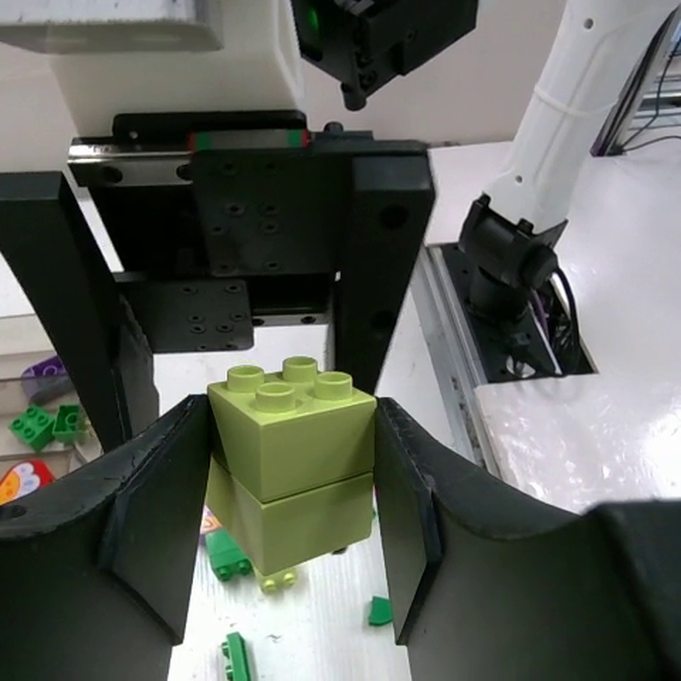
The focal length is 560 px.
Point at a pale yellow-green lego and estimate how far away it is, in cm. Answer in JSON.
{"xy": [295, 426], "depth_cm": 12.3}
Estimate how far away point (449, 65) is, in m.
0.704
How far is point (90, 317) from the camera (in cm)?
14.9
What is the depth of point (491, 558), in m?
0.051
